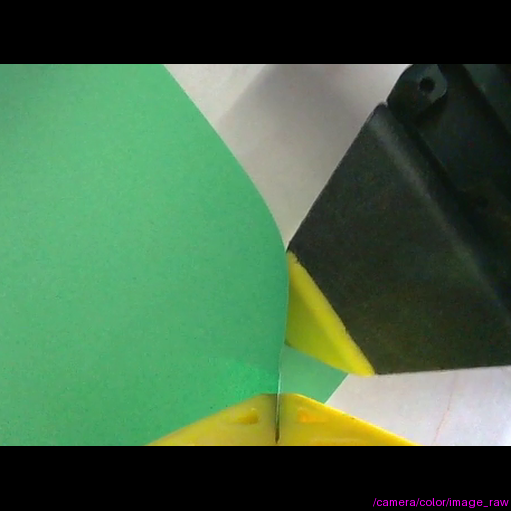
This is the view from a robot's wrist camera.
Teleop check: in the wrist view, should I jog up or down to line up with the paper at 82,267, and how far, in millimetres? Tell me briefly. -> Offset is 16 mm up.
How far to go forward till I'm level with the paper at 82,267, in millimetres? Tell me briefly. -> Something like 37 mm.
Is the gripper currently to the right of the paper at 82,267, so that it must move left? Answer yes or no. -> yes
